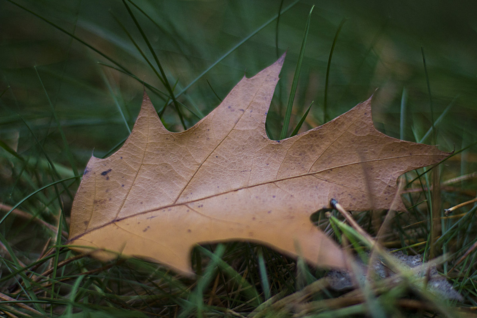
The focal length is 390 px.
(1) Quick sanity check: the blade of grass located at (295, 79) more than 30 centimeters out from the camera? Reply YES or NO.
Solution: NO
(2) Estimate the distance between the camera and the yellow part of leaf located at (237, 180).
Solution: approx. 12.2 centimeters
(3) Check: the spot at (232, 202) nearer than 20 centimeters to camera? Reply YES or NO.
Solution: YES
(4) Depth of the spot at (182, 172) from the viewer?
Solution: approx. 12.5 centimeters
